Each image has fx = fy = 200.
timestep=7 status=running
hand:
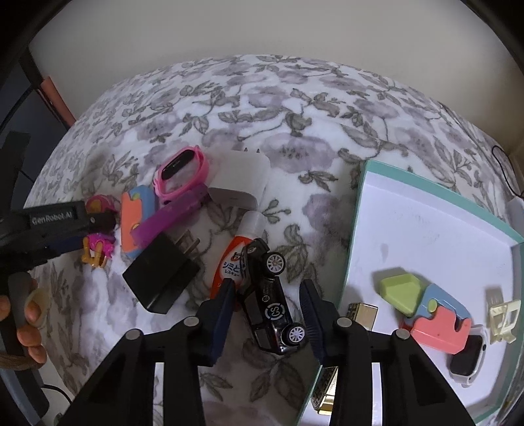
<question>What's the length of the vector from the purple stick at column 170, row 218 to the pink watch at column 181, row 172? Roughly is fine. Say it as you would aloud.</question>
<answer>Seven centimetres.</answer>
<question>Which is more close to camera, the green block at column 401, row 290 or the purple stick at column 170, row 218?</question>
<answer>The green block.</answer>
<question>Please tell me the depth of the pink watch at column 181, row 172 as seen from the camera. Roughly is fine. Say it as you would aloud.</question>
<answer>Twenty centimetres.</answer>
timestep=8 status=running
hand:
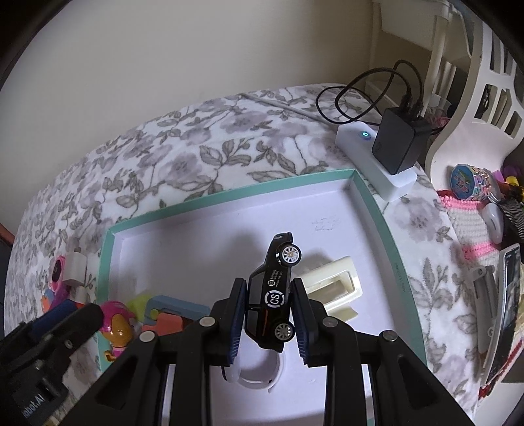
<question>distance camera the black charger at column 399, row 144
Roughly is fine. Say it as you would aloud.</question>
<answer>Fifteen centimetres.</answer>
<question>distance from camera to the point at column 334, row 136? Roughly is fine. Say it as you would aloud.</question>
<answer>Twenty-five centimetres.</answer>
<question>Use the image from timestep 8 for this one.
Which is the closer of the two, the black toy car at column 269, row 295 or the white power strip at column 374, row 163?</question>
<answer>The black toy car.</answer>
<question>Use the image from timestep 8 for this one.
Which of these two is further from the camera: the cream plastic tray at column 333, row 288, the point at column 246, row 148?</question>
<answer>The point at column 246, row 148.</answer>
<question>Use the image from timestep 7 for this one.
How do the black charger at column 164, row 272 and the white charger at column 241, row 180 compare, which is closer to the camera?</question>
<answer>The black charger.</answer>
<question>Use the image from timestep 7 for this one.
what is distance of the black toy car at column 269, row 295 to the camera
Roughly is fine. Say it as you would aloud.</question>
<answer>Ten centimetres.</answer>
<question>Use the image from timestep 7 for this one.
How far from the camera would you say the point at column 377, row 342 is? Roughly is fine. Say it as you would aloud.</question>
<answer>Six centimetres.</answer>
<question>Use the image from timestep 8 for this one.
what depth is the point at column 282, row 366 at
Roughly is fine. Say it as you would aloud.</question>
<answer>Thirteen centimetres.</answer>
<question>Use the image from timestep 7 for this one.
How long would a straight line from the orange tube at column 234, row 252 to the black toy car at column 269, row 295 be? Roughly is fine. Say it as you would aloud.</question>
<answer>Four centimetres.</answer>
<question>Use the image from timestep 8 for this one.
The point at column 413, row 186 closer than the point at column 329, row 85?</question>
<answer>Yes.</answer>
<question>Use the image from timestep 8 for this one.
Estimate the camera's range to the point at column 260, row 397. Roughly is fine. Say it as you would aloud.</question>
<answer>Thirteen centimetres.</answer>
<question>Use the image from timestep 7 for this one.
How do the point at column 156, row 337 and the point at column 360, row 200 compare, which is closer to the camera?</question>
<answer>The point at column 156, row 337.</answer>
